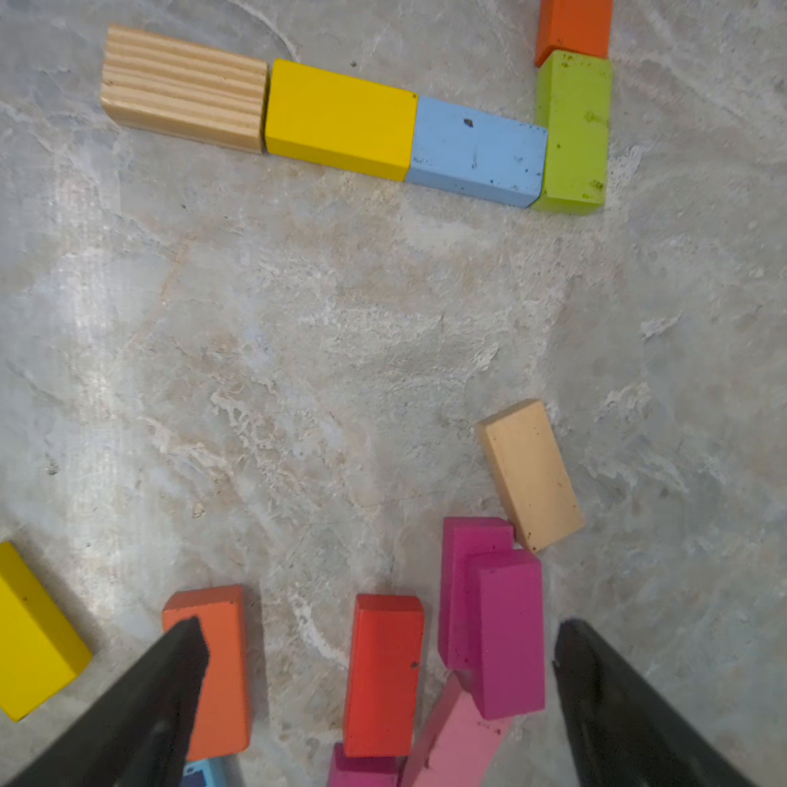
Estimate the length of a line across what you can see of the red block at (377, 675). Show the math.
Physical size ≈ 3.1 cm
Edge pixels: (349, 673), (419, 680)
Size in pixels = √((419 − 349)² + (680 − 673)²) = 70 px
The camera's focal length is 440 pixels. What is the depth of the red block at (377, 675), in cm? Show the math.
Depth = focal length × physical size ÷ size in pixels = 440 × 3.1 ÷ 70 = 19.5 cm
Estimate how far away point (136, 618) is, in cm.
18.9
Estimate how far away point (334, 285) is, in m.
0.20
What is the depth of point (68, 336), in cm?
18.1
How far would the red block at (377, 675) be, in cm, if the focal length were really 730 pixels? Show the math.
Depth = focal length × physical size ÷ size in pixels = 730 × 3.1 ÷ 70 = 32.3 cm
